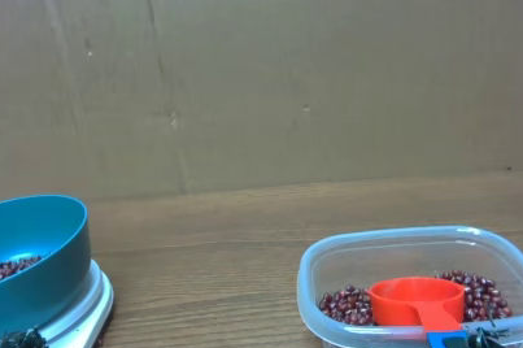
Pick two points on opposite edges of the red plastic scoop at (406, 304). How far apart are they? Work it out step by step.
Actual size ~ 6.0 cm
Opposite edges: (371, 304), (463, 304)
Apparent size = 463 - 371 = 92 px
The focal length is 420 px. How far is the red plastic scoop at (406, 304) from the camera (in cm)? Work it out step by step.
Depth = focal length * actual size / apparent size = 420 * 6.0 / 92 = 27.4 cm
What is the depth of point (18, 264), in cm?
41.6
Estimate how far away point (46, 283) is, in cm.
31.8
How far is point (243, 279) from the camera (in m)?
0.432
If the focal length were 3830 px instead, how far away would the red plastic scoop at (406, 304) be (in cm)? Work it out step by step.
Depth = focal length * actual size / apparent size = 3830 * 6.0 / 92 = 249.8 cm
